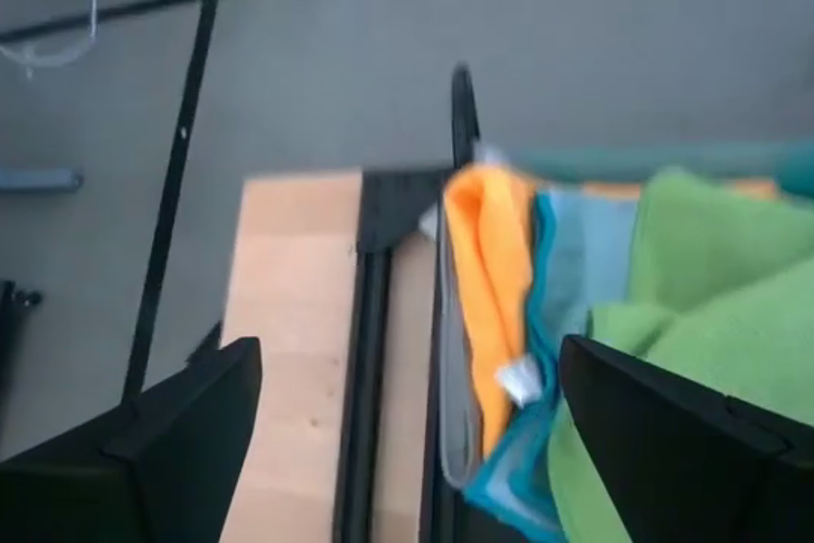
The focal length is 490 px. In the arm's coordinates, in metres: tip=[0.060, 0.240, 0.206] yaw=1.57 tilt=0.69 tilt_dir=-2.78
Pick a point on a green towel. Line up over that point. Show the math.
Green towel: at (731, 311)
Going straight down, the gripper lands at: (472, 392)
Gap right in the picture ≈ 0.109 m
Gap up in the picture ≈ 0.029 m
Picture right, in the arm's axes = (cos(yaw), sin(yaw)) = (cos(1.57), sin(1.57)) = (0.001, 1.000)
Picture up, in the arm's axes = (-sin(yaw), cos(yaw)) = (-1.000, 0.001)
Move = gap right × picture right + gap up × picture up = 0.109 × (0.001, 1.000) + 0.029 × (-1.000, 0.001) = (-0.029, 0.109) m
Target = tip + move = (0.060, 0.240) + (-0.029, 0.109) = (0.031, 0.349) m
Distance to move = √((-0.029)² + 0.109²) = 0.113 m
Lined up before moving (within 0.02 m)? 0.113 ≥ 0.02, so no
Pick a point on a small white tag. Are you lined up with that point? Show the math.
Small white tag: at (517, 376)
Going straight down, the gripper lands at: (472, 392)
Gap right in the picture ≈ 0.021 m
Gap up in the picture ≈ 0.006 m
Picture right, in the arm's axes = (cos(yaw), sin(yaw)) = (cos(1.57), sin(1.57)) = (0.001, 1.000)
Picture up, in the arm's axes = (-sin(yaw), cos(yaw)) = (-1.000, 0.001)
Move = gap right × picture right + gap up × picture up = 0.021 × (0.001, 1.000) + 0.006 × (-1.000, 0.001) = (-0.006, 0.021) m
Target = tip + move = (0.060, 0.240) + (-0.006, 0.021) = (0.054, 0.261) m
Distance to move = √((-0.006)² + 0.021²) = 0.022 m
Lined up (within 0.02 m)? 0.022 ≥ 0.02, so no
